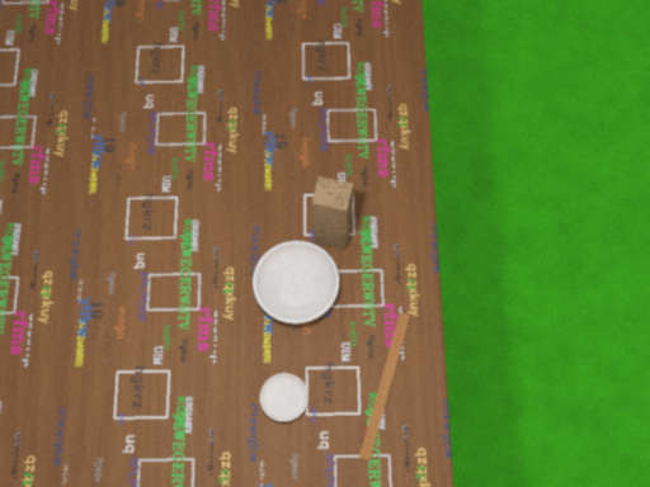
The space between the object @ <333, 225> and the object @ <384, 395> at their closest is 10.3 centimeters.
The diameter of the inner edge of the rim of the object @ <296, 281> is 9.4 centimeters.
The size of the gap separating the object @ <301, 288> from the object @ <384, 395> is 8.0 centimeters.
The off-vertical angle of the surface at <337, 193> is 90°.
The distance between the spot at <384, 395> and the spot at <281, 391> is 11.8 centimeters.
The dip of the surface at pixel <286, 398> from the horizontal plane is 0°.
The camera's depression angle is 69°.
